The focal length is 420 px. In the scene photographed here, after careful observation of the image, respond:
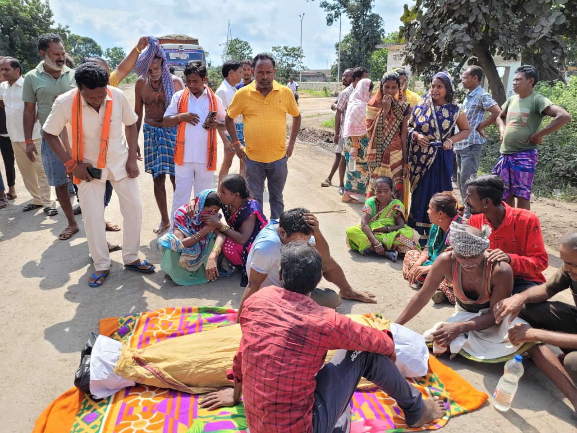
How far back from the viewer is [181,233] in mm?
4004

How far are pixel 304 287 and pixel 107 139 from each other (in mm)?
2786

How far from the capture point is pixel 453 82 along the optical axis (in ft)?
35.0

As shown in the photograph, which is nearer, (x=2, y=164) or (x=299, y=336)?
(x=299, y=336)

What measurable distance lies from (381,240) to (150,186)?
14.5ft

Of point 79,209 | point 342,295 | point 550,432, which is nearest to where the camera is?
point 550,432

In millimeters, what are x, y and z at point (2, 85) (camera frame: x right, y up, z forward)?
(-4124, 1885, 6078)

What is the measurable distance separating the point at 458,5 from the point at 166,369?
26.5ft

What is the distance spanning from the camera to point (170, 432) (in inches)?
91.4

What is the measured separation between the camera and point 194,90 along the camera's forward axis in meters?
4.81

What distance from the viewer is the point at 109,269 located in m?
4.27

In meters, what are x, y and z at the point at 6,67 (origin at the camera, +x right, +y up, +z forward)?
(-3.86, 2.04, 5.77)

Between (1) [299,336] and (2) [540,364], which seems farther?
(2) [540,364]

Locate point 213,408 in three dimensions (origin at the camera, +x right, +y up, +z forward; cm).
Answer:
(-44, -113, 247)

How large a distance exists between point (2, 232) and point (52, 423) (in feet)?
13.0

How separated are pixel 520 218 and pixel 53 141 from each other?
3.95 m

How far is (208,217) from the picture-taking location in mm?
3893

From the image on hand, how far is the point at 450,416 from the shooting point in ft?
8.16

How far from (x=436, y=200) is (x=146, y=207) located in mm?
4261

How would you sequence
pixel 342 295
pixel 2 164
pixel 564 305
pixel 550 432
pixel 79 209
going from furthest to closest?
pixel 2 164
pixel 79 209
pixel 342 295
pixel 564 305
pixel 550 432

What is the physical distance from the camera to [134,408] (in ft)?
8.18

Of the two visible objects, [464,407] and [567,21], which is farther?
[567,21]

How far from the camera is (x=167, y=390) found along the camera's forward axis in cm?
266
